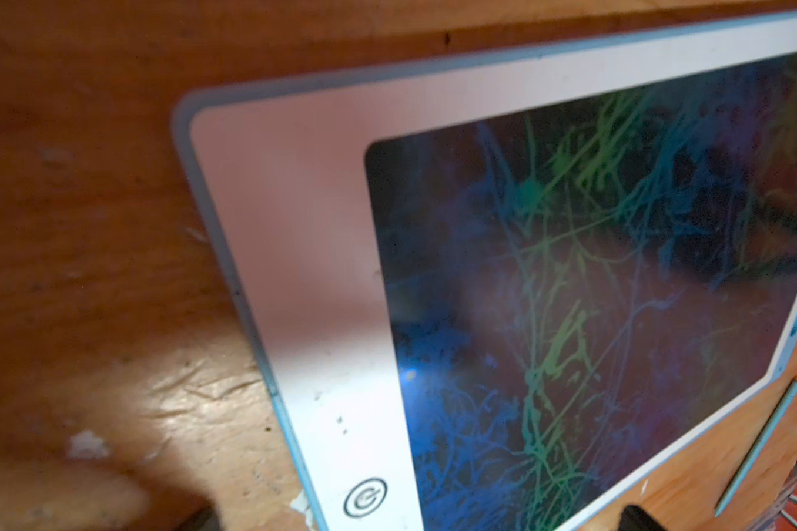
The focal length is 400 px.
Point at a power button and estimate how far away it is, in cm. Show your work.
Position in the image: (366, 498)
Opposite edges: (345, 512), (385, 483)
Span in the image = √((385 - 345)² + (512 - 483)²) = 49 px
True span ≈ 1.3 cm
Depth = focal length · true span / span in the image = 400 · 1.3 / 49 = 10.6 cm
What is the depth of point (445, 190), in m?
0.088
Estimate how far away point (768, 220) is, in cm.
16.8
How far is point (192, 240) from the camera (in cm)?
7.0
